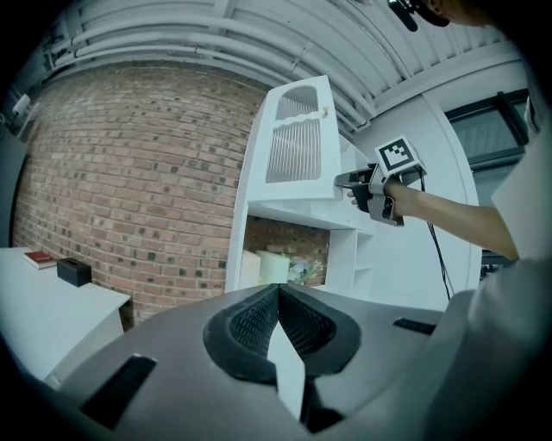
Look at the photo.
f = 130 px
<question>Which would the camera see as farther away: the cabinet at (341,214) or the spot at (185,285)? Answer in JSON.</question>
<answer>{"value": "cabinet at (341,214)"}</answer>
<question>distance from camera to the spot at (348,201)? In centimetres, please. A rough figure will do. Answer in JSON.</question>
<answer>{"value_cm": 82}</answer>
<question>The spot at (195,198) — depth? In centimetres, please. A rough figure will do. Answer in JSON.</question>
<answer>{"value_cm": 62}</answer>
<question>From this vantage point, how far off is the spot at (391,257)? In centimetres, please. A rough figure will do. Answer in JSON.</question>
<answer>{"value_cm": 80}</answer>
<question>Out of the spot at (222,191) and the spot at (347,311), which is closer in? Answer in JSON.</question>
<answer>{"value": "spot at (347,311)"}</answer>
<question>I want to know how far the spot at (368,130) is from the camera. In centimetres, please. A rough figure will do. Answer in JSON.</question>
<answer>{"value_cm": 127}</answer>
